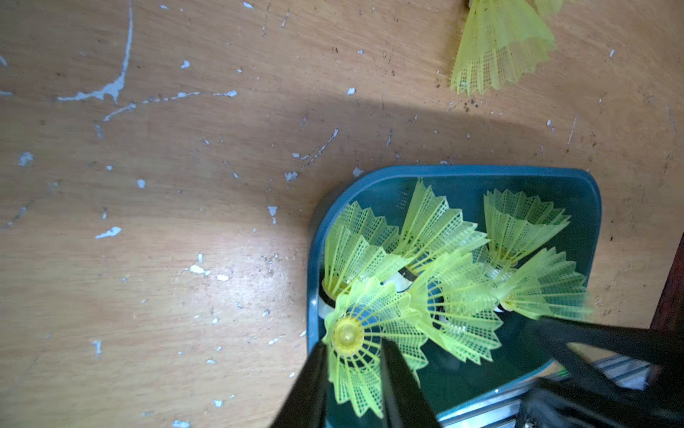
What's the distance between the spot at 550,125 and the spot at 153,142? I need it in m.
Approx. 0.349 m

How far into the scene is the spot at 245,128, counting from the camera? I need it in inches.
Approx. 6.1 in

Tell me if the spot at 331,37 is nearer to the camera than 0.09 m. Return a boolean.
False

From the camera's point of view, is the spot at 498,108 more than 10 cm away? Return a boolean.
True

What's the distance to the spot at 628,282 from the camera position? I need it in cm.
Approx. 38.1 cm

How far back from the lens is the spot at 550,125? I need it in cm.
Approx. 25.2 cm

